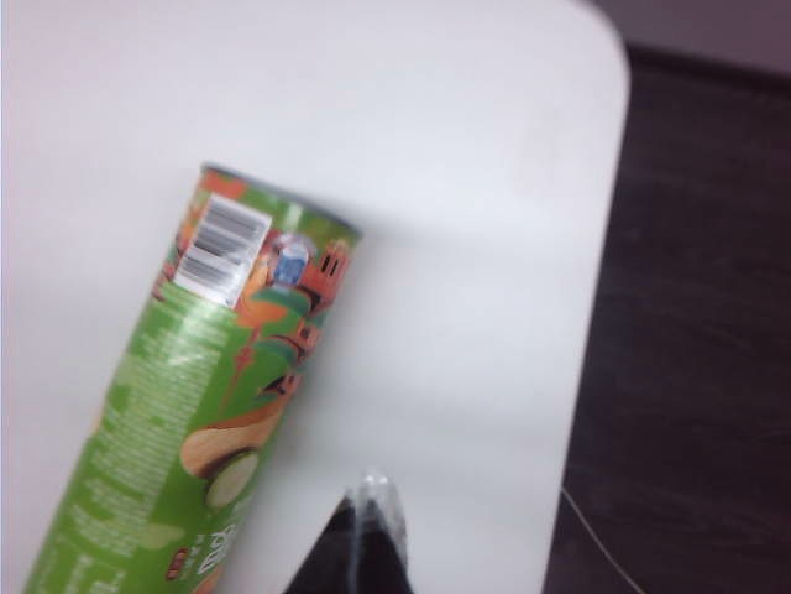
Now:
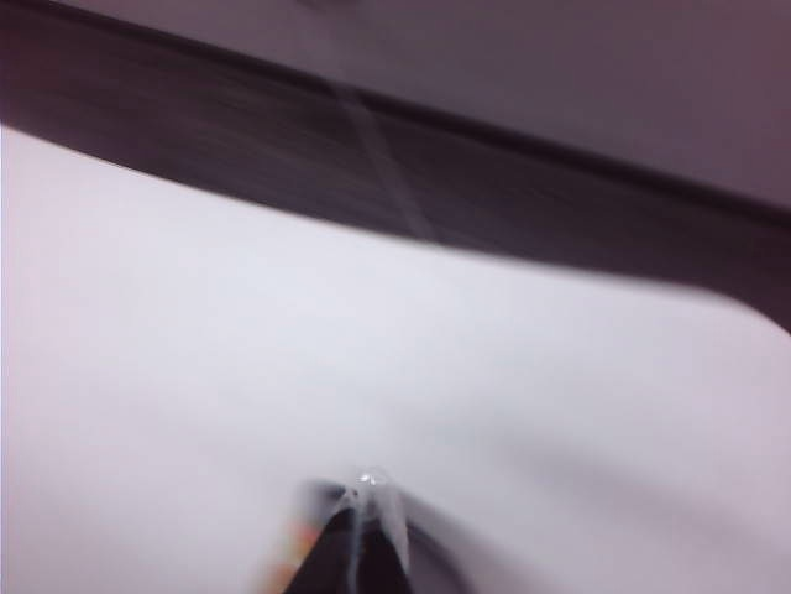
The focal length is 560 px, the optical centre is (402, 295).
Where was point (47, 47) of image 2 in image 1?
out of view
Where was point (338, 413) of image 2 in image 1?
[225, 147]
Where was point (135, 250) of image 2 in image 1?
out of view
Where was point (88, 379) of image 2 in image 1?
out of view
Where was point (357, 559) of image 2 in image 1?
on the gripper
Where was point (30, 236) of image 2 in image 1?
out of view
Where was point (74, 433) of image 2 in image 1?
out of view
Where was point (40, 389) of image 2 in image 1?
out of view
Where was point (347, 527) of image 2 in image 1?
on the gripper
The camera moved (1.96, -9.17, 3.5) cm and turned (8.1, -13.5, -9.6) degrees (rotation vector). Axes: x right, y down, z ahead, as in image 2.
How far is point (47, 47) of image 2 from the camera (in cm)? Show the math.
Same point in image 1: out of view, so can't triangulate
Depth ≈ 123.7 cm
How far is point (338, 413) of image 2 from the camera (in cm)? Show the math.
Same point in image 1: (225, 147)
Lens distortion: small
With the camera's turn undone = (225, 147) rotated by (-8.1, 13.5, 9.6) degrees = (384, 219)
Parallax in y = 219 - 413 = -194 px
Pixels from centre = 219 - 295 = -76 px
Depth = (focal length × move down - pixels from centre × move ahead) / parallax = (560 × (-9.17) - (-76) × 3.5) / (-194) = (-5135.2 - (-266)) / (-194) = -4869.2 / (-194) = 25.1 cm
